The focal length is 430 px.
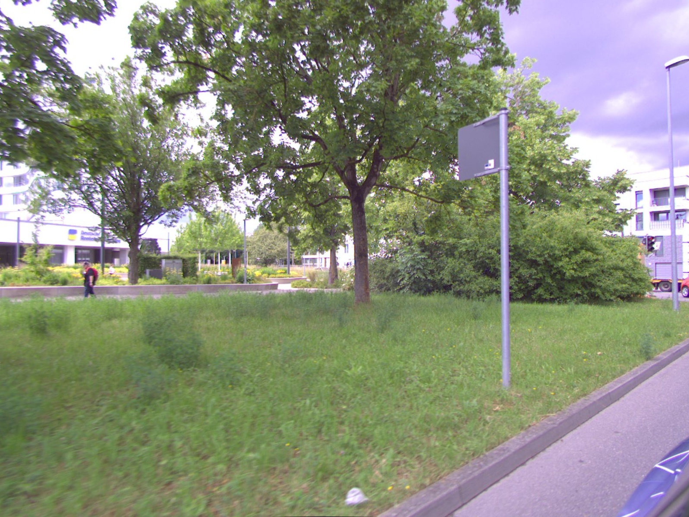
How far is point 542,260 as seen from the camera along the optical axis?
15598 mm

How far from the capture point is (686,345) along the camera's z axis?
7649 millimetres

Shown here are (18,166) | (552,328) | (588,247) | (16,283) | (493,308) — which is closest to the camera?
(18,166)

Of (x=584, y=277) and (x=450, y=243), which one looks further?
(x=450, y=243)

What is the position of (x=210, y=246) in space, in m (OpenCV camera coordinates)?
(-12.69, -1.12, 39.93)

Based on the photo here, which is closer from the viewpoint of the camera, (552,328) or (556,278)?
(552,328)

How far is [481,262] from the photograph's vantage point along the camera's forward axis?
17.9 metres

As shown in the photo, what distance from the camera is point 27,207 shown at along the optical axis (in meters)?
18.8

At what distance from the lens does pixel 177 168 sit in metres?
12.4

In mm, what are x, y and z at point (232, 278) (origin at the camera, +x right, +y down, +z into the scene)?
(-7026, 1169, 26501)

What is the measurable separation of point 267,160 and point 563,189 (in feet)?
55.1

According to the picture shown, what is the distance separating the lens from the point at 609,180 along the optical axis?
23.1 m

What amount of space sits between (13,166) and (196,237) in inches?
1535

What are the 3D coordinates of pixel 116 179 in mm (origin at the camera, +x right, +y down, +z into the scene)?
(-11590, -3889, 21159)

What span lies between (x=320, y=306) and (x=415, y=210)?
10.1 m

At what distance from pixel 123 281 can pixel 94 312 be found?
13381 millimetres

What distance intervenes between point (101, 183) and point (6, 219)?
36030mm

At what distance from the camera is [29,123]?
5.27 metres

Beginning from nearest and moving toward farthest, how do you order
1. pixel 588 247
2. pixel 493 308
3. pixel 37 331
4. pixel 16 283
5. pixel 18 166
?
pixel 18 166 < pixel 37 331 < pixel 493 308 < pixel 588 247 < pixel 16 283

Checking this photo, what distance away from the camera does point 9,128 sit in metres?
6.07

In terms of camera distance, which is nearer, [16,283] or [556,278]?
[556,278]

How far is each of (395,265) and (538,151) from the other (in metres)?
8.70

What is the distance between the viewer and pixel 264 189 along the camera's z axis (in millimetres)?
14950
